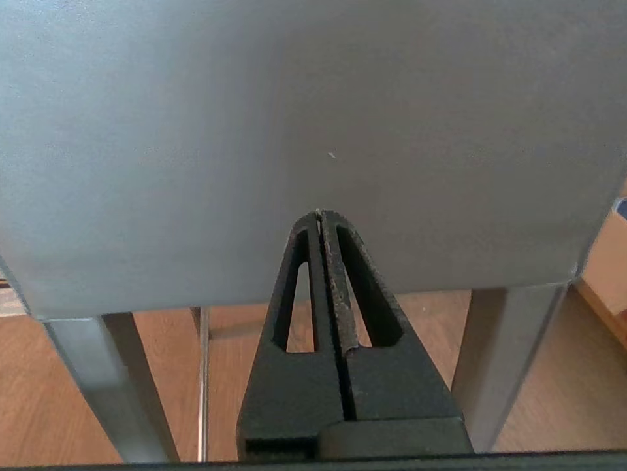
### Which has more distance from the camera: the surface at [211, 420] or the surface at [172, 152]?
the surface at [211, 420]

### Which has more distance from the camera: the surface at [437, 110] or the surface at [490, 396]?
the surface at [490, 396]

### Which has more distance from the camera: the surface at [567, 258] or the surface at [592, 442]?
the surface at [592, 442]

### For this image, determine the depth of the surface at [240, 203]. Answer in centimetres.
22.1 centimetres

